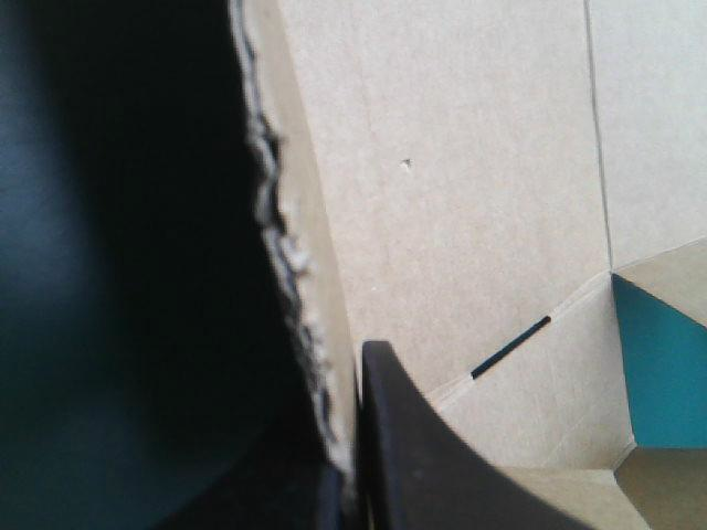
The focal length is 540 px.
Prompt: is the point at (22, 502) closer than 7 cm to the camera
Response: no

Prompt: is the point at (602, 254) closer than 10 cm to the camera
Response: no

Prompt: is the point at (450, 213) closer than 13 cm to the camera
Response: no

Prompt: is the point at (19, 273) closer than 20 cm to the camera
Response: yes

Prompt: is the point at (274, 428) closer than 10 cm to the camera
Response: yes

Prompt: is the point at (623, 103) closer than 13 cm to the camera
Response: no

